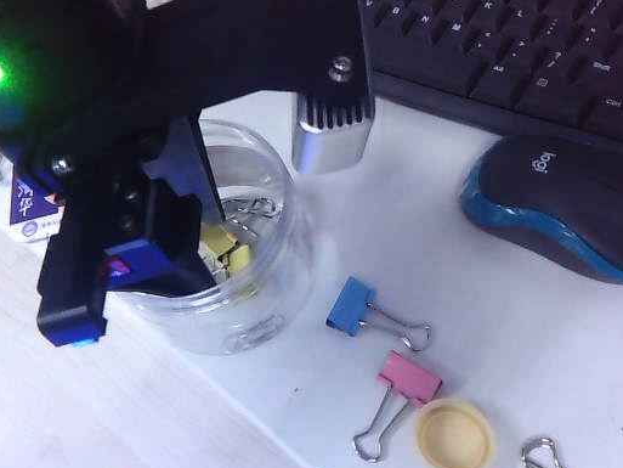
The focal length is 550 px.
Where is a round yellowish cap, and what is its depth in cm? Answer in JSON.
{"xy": [454, 435], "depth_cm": 23.8}
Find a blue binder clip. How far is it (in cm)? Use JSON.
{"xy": [355, 302], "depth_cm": 27.2}
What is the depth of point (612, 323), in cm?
24.8
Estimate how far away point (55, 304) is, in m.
0.153
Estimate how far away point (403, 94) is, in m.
0.319
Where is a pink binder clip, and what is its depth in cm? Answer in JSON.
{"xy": [419, 385], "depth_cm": 24.7}
